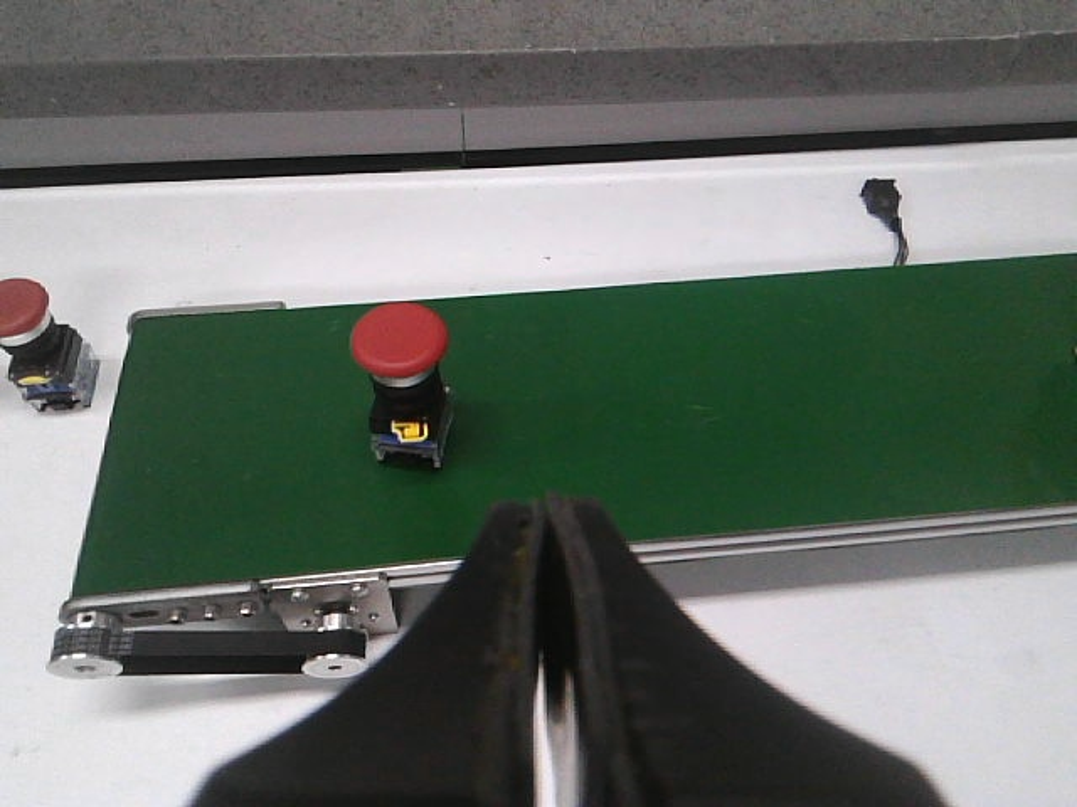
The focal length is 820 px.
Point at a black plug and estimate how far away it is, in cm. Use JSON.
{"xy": [880, 194], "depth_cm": 57.5}
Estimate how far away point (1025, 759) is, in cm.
37.3
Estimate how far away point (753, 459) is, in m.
0.381
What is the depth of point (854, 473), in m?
0.378
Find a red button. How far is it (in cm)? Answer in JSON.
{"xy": [397, 343], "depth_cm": 32.1}
